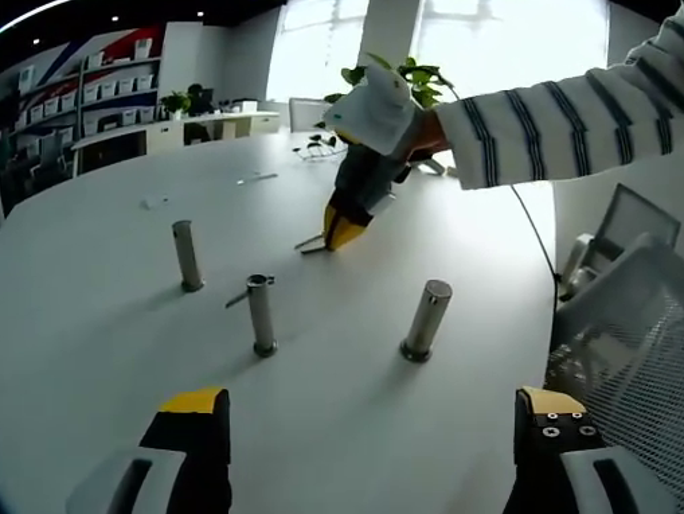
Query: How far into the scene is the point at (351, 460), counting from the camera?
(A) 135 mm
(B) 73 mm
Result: (A) 135 mm
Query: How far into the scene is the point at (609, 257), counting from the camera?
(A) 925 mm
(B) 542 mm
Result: (A) 925 mm
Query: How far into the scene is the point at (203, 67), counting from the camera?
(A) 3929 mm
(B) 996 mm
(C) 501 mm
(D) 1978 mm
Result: (A) 3929 mm
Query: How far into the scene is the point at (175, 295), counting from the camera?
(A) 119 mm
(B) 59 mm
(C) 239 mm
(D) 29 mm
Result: (C) 239 mm
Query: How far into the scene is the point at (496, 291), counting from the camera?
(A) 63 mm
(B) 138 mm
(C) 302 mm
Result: (C) 302 mm
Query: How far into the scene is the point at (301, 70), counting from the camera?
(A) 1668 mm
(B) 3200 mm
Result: (B) 3200 mm
